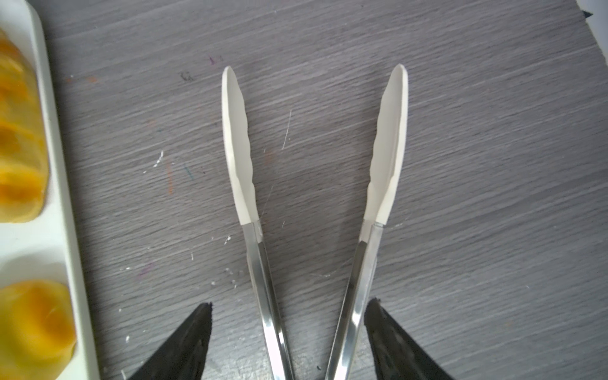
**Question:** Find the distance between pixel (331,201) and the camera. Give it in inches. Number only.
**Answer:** 5.7

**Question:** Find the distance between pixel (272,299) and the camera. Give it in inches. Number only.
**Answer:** 5.4

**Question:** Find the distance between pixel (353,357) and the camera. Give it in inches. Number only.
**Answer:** 5.3

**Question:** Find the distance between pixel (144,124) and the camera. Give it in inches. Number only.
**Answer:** 6.0

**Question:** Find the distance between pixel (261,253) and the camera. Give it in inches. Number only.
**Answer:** 5.0

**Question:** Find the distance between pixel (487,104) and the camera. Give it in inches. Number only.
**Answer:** 6.0

